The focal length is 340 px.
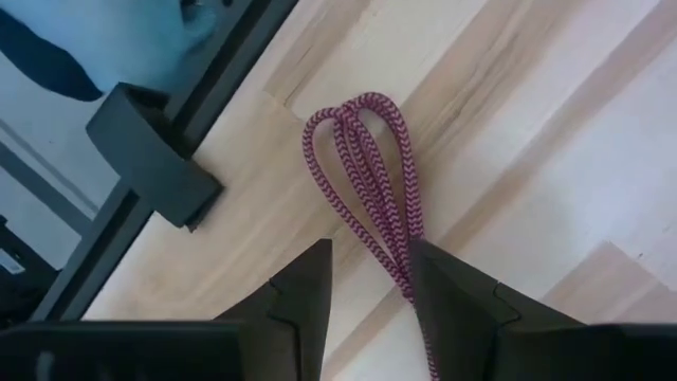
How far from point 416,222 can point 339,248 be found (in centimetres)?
3.1

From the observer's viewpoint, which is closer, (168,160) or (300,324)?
(300,324)

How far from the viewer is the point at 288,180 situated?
0.13m

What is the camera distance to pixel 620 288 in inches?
4.71

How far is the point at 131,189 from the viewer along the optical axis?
5.41 inches

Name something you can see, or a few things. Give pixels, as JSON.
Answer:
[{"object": "dark red looped cord", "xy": [365, 170]}]

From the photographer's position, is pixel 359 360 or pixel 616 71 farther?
pixel 359 360

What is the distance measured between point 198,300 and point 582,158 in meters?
0.15

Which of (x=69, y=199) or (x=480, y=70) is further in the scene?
(x=69, y=199)

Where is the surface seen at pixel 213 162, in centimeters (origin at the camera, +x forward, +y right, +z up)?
(13.5, -4.9, 1.2)

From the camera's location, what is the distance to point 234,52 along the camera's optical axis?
0.13m

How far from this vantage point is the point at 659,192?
11.4 centimetres

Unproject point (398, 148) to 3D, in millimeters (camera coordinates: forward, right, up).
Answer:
(123, 21, 16)

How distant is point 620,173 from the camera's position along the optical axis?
0.12 metres

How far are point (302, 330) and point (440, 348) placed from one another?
4.0 centimetres

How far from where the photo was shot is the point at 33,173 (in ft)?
0.47

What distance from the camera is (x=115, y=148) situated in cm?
13.2

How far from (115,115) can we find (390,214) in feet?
0.36
